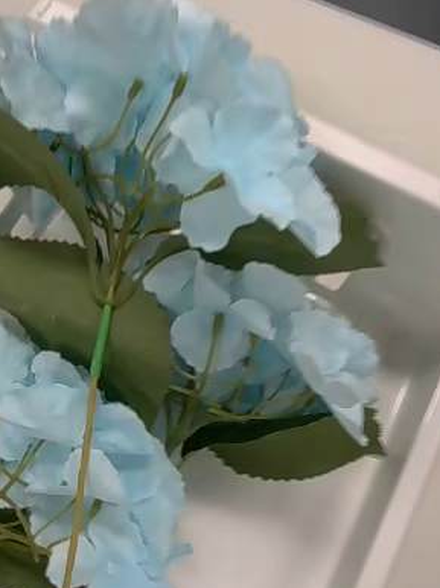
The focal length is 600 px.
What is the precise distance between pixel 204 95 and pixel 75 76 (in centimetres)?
4.7

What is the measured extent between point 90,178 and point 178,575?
0.21 meters

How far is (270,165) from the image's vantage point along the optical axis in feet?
0.68

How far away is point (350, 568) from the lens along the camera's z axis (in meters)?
0.30

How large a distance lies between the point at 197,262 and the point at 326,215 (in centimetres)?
5.8

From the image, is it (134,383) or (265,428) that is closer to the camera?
(134,383)

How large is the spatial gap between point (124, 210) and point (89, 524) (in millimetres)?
129

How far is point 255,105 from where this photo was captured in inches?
8.01

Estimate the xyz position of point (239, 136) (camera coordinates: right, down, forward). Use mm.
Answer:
(7, -53, 205)

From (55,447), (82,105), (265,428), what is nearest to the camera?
(82,105)

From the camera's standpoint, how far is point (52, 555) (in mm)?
236

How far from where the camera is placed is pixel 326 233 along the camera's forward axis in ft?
0.70

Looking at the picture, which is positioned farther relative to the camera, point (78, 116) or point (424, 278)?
point (424, 278)

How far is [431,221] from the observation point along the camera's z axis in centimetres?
27.8

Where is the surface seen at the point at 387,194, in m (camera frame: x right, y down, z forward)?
(0.075, -0.045, 0.275)

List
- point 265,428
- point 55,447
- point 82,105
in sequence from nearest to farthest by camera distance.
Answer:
1. point 82,105
2. point 55,447
3. point 265,428

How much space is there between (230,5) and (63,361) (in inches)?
12.52

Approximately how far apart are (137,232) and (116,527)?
12.0 centimetres

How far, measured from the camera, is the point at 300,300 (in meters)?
0.25

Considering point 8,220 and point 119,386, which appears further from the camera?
point 8,220

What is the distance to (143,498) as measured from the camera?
23.8 centimetres

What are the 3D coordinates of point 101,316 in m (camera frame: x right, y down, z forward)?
(-0.049, 0.009, 0.243)

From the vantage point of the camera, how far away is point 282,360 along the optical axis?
265mm
